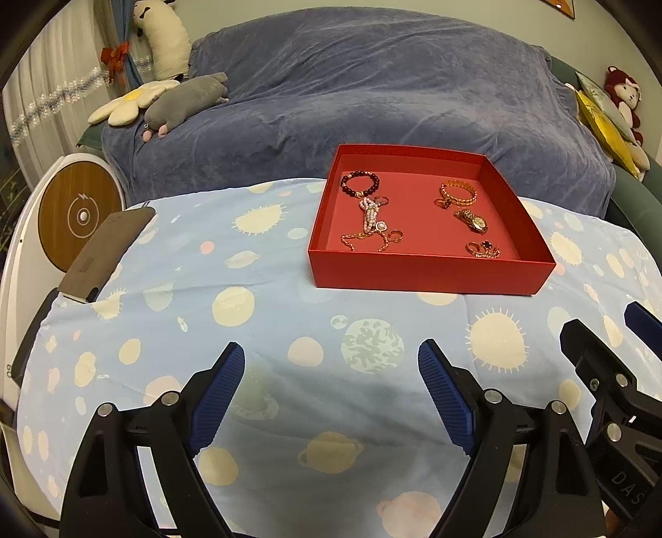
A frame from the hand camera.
camera-to-point column 300, row 491 distance: 0.132 metres
measured depth of point column 429, row 421: 0.159 metres
point column 471, row 203 range from camera: 0.315 metres
